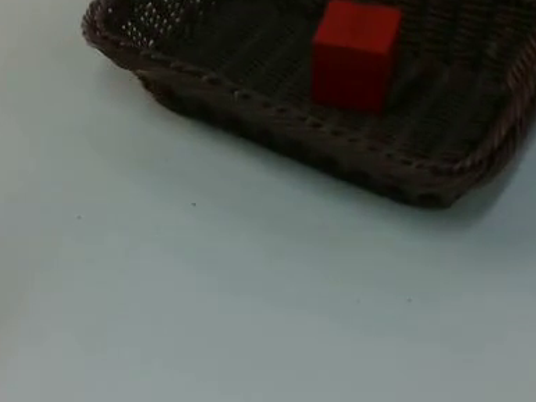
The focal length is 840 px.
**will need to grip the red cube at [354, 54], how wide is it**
I'd estimate 0.052 meters.

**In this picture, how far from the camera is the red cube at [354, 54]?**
Approximately 0.534 meters.

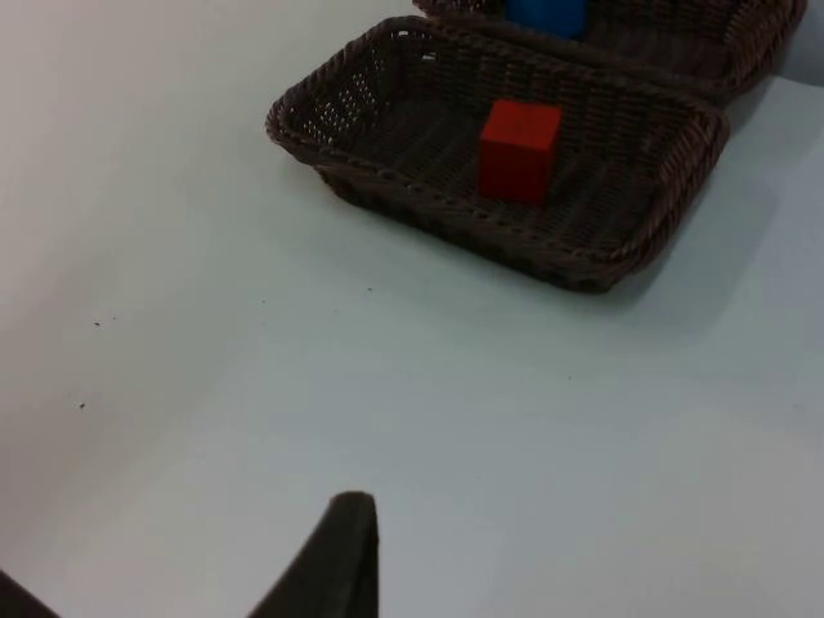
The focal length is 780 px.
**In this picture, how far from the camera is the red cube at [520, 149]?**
Approximately 0.533 meters.

